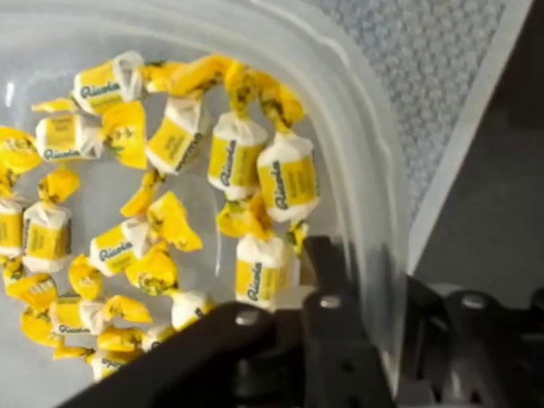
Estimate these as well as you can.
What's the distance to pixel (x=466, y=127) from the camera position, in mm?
About 214 mm.
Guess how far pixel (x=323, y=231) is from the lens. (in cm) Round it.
Roughly 18 cm.
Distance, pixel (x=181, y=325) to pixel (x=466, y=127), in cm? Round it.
Estimated: 12 cm.
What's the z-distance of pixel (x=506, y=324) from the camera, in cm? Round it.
12 cm.
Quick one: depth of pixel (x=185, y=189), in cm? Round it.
I'd say 20 cm.
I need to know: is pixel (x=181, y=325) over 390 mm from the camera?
No
